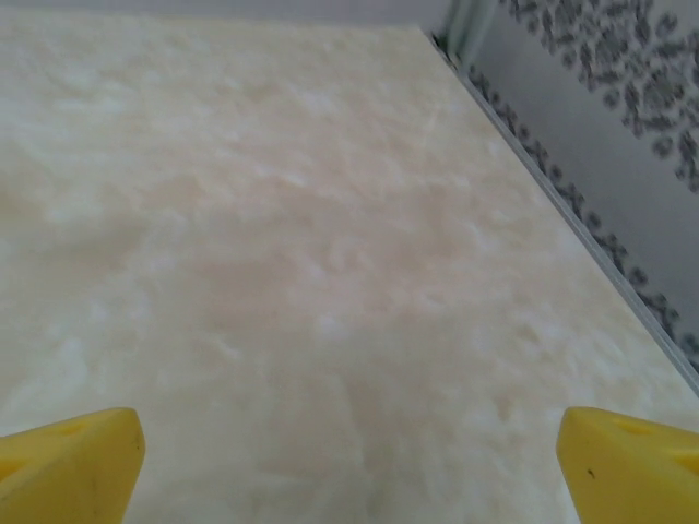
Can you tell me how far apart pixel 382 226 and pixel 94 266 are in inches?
6.18

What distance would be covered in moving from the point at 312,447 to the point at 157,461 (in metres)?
0.060

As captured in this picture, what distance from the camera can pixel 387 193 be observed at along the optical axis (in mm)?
283

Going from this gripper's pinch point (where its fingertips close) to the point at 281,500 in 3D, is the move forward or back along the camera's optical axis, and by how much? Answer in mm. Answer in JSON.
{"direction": "forward", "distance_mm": 71}

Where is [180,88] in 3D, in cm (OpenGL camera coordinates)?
(-12.0, 12.7, -30.4)

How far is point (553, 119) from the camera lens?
40.4 cm

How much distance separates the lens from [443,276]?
0.250 metres

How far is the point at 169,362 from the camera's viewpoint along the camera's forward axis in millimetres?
187

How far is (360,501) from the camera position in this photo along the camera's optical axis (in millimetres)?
170

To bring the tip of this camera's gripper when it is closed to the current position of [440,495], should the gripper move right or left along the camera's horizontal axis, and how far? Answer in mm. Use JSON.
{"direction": "right", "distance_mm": 37}

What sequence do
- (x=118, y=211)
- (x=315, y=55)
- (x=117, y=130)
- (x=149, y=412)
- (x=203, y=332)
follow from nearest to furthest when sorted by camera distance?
(x=149, y=412), (x=203, y=332), (x=118, y=211), (x=117, y=130), (x=315, y=55)

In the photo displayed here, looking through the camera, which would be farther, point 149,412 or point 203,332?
point 203,332

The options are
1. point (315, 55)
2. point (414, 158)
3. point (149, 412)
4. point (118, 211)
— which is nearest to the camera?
point (149, 412)

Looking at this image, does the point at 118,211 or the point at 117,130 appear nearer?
the point at 118,211

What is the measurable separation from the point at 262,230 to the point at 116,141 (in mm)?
110

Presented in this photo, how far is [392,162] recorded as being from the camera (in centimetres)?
30.4

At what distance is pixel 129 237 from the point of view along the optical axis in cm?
22.0

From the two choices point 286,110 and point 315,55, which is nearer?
point 286,110

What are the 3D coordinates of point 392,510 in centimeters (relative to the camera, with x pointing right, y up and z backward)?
(1.7, -9.8, -17.1)

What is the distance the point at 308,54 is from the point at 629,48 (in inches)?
10.21

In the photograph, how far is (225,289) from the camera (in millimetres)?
214

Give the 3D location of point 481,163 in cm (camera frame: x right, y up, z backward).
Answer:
(10.0, 7.9, -32.8)

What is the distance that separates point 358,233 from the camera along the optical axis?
257mm

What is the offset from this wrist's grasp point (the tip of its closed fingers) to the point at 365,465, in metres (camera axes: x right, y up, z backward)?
(0.006, -0.048, -0.086)

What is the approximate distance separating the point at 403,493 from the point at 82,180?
0.229 metres

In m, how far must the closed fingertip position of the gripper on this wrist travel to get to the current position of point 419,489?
0.106

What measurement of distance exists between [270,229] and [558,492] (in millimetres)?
192
